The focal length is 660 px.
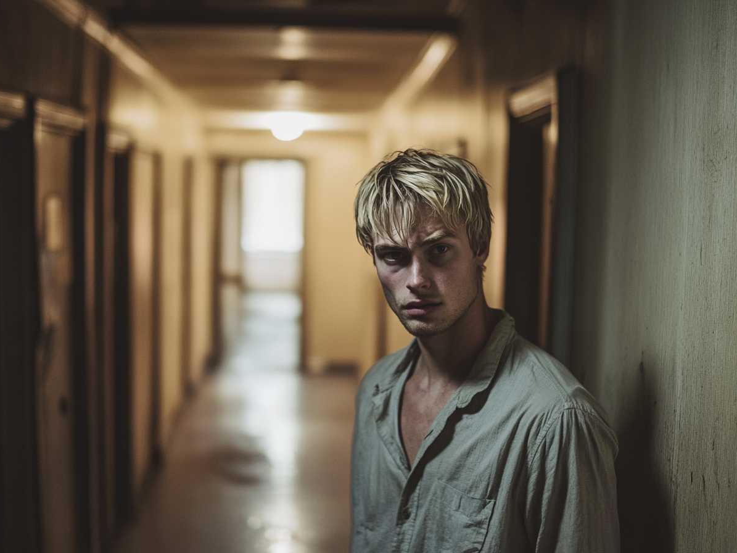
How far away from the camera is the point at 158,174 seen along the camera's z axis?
4.87m

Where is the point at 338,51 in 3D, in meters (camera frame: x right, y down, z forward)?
(-0.17, -1.27, 3.75)

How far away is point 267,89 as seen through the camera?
5234 mm

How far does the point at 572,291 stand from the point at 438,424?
26.1 inches

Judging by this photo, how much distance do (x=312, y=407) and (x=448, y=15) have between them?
388cm

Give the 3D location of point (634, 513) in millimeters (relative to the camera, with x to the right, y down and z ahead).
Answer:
(538, 479, 1349)

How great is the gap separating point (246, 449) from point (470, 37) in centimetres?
336

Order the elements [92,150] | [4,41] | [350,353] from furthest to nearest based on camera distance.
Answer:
[350,353]
[92,150]
[4,41]

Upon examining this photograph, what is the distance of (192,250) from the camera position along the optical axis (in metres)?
6.77

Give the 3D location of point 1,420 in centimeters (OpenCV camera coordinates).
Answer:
(-136, 53, 243)

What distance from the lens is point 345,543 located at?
3434 mm

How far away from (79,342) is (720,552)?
9.39 feet

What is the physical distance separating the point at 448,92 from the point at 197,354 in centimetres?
455

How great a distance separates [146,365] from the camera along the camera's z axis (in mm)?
4670

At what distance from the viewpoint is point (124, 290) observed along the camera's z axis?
4.02m

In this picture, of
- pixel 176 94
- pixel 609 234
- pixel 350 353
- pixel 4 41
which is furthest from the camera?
pixel 350 353

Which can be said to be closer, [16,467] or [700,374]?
[700,374]

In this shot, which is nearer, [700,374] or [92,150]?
[700,374]

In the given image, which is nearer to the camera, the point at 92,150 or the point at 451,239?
the point at 451,239

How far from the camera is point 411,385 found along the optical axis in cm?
149

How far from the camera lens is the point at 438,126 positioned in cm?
357

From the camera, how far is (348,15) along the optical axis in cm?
327

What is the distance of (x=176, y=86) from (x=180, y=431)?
2745mm
